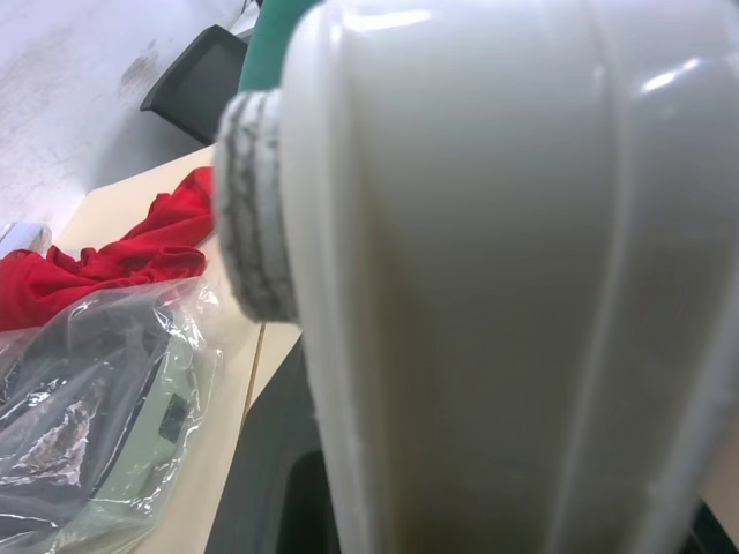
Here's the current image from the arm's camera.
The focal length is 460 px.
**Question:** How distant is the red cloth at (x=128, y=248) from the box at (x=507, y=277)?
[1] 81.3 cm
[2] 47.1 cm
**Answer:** [2]

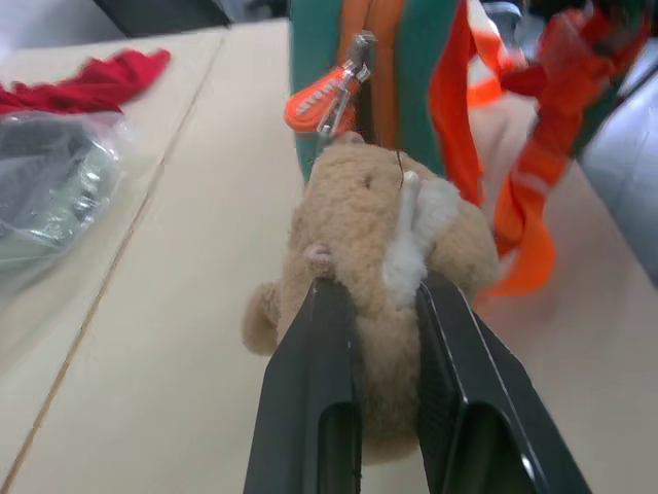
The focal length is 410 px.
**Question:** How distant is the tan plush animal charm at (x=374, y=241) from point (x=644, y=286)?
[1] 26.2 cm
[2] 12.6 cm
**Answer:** [1]

